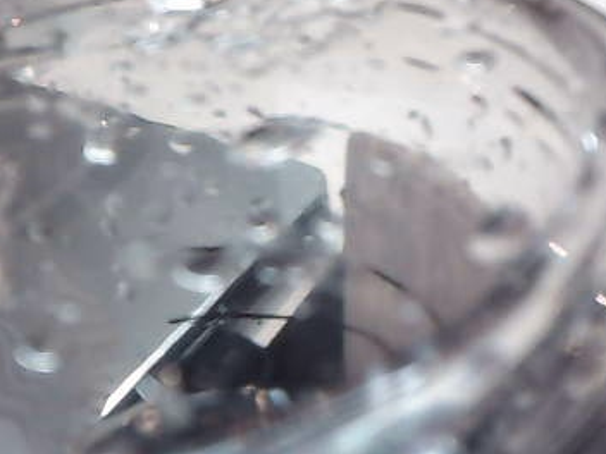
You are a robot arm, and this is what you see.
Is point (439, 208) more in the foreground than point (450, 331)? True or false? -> false
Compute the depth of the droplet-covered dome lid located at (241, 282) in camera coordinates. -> about 21.6 centimetres
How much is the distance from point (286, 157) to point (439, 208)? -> about 5.6 centimetres
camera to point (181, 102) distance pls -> about 30.1 centimetres
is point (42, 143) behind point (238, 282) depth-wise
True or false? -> true
